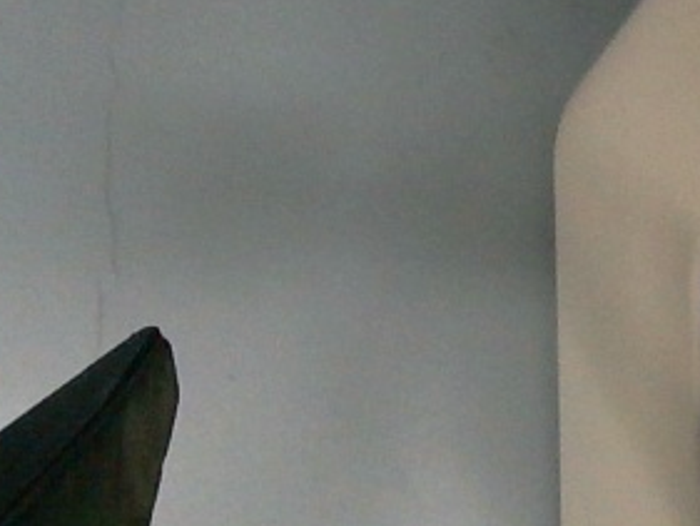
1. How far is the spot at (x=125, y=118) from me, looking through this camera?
0.343 m
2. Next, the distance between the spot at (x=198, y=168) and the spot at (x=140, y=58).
0.042 m
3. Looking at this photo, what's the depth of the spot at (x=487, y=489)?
0.332 m
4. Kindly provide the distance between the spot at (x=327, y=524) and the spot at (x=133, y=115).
0.150 m
